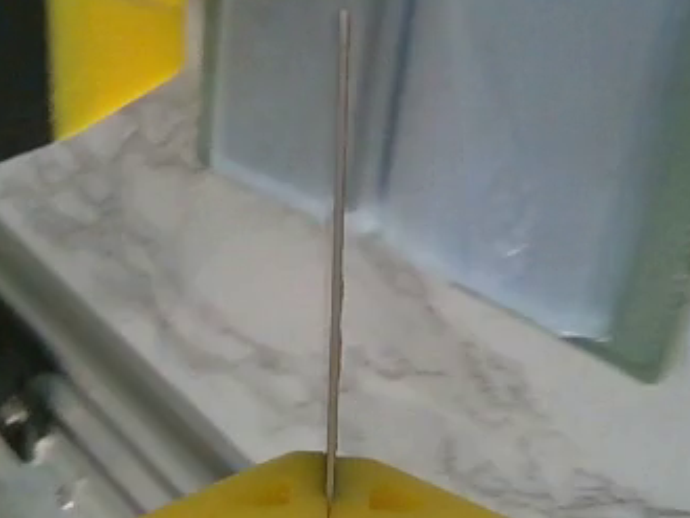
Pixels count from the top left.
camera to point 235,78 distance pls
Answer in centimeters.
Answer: ~23.5 cm
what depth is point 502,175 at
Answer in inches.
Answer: ~7.5 in
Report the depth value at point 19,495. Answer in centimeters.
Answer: ~46.7 cm
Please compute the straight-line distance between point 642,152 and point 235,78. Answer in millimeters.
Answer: ~118 mm
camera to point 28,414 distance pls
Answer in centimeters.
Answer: ~41.2 cm
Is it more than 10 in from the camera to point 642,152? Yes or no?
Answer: no
